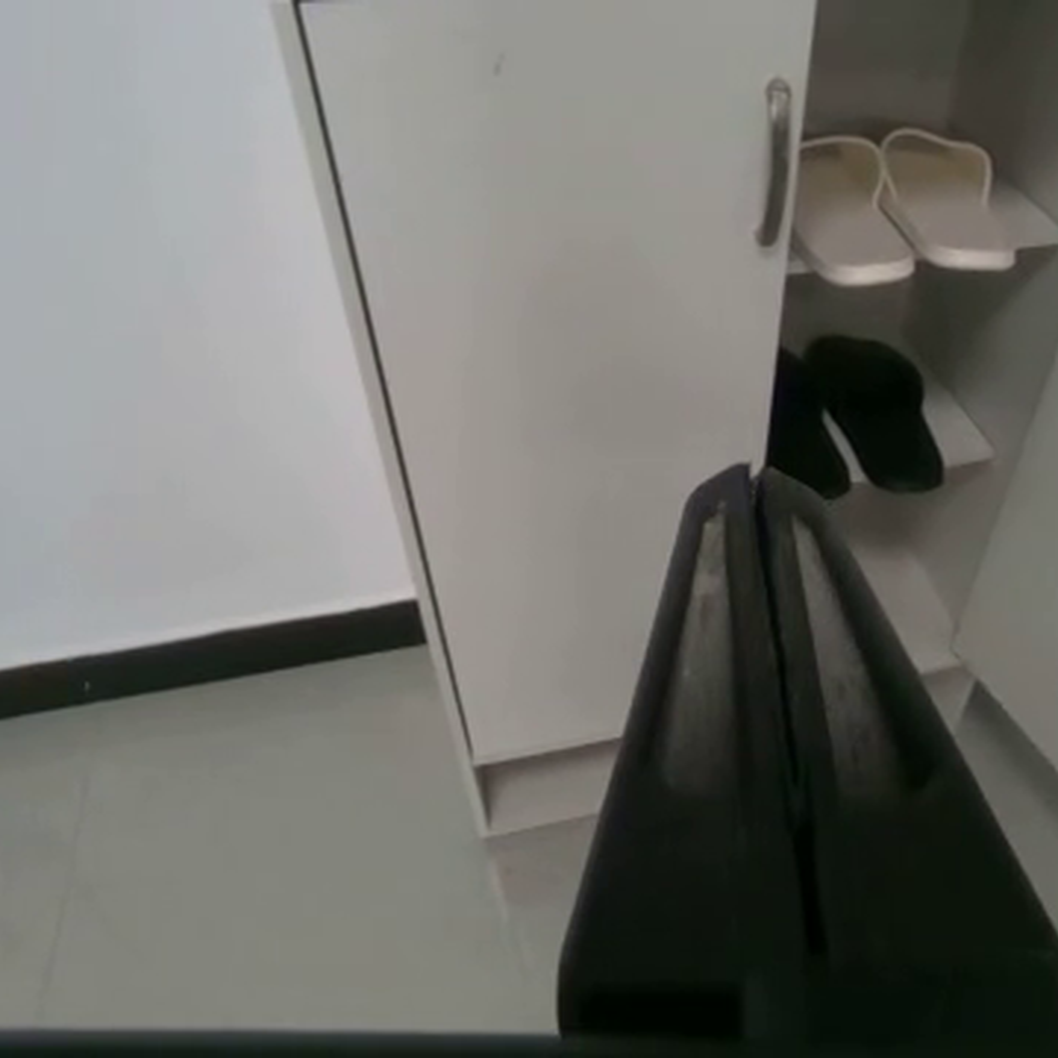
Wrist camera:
Starting from the middle of the photo, should the arm slide left or right to touch the black slipper?
Answer: right
If the goal is to get the black slipper farther from the photo's vertical midline, should I tap its right or left side?
Answer: left
Zoomed in at the bottom of this image and scrolling up, which of the black slipper or the metal handle comes into view first?
Answer: the black slipper
To tow the metal handle toward the nearer side edge of the picture, do you pull it left?
Answer: no
To bring the camera into contact with one of the metal handle or the black slipper, which needs less travel?
Answer: the metal handle
Which side of the frame should the arm head for if it wants to touch the metal handle: left or right?
Answer: right
